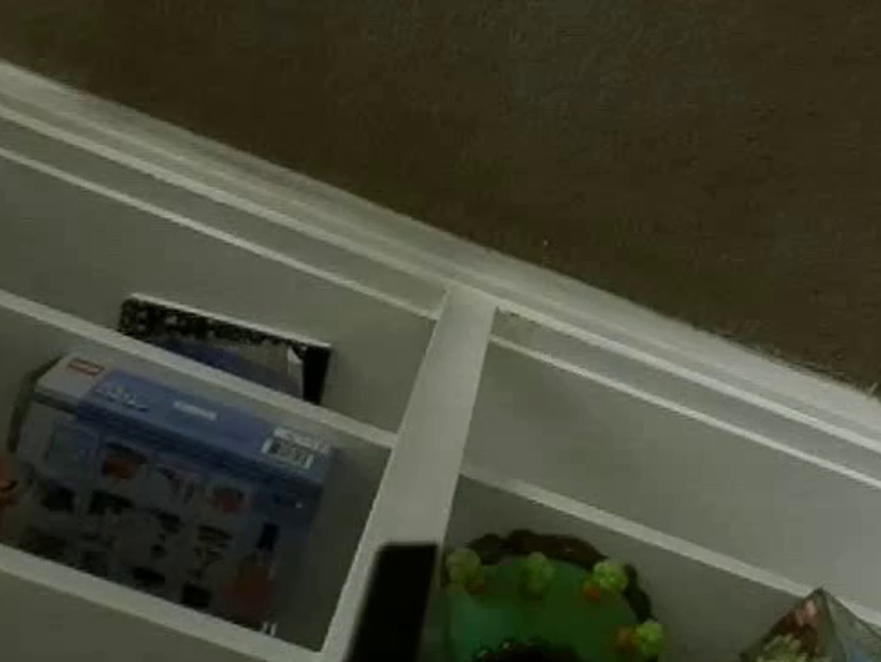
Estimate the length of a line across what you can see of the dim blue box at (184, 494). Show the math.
Real span ~ 19.6 cm
Edge pixels: (13, 433), (305, 538)
Span in pixels = sqrt((305 - 13)**2 + (538 - 433)**2) = 310 px
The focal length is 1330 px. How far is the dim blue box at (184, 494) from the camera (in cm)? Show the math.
Distance from the camera = focal length * real span / span in pixels = 1330 * 19.6 / 310 = 84.1 cm
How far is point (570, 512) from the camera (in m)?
0.925
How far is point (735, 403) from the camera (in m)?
1.209
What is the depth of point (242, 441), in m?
0.855
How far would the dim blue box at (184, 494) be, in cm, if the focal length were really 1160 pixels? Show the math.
Distance from the camera = focal length * real span / span in pixels = 1160 * 19.6 / 310 = 73.3 cm
